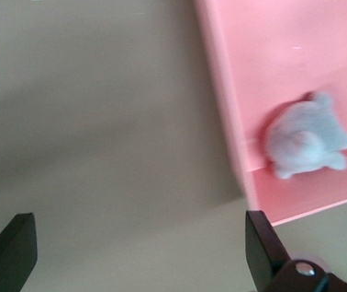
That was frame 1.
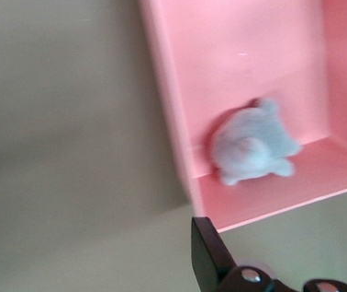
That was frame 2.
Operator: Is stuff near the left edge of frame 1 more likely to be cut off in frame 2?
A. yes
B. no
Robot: A.
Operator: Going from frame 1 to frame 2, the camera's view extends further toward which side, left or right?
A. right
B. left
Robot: A.
